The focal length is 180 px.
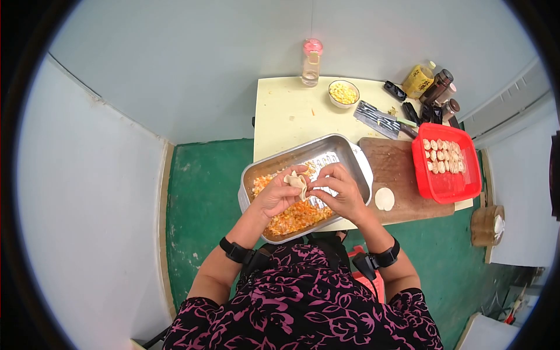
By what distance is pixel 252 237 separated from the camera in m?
0.342

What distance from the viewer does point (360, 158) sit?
0.509m

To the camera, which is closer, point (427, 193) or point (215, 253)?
point (215, 253)

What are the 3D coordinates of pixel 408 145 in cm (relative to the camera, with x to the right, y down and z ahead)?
(42.9, -11.4, 55.3)

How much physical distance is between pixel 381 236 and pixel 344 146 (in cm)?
31.5

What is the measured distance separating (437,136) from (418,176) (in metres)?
0.227

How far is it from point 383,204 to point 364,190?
8.6 centimetres

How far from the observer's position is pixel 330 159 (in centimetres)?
57.8

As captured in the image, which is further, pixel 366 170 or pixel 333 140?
pixel 333 140

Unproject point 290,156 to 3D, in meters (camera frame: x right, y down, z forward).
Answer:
(-0.004, -0.060, 0.544)

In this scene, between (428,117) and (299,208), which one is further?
(428,117)

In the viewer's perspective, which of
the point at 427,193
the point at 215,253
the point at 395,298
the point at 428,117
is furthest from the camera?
the point at 428,117

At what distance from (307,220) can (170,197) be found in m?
1.291

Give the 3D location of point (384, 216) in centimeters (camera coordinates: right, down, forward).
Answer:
(30.1, 12.9, 51.4)

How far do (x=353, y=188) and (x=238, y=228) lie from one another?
0.769 feet

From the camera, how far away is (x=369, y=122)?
0.604 meters

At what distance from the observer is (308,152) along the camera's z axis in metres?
0.586

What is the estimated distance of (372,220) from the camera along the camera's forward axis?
1.004 feet

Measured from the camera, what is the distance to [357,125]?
60.3 cm

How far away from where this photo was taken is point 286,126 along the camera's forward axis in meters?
0.608

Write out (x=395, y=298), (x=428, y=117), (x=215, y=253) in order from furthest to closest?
(x=428, y=117)
(x=215, y=253)
(x=395, y=298)

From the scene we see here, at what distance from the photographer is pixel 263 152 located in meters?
0.585

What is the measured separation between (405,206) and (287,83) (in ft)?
2.064
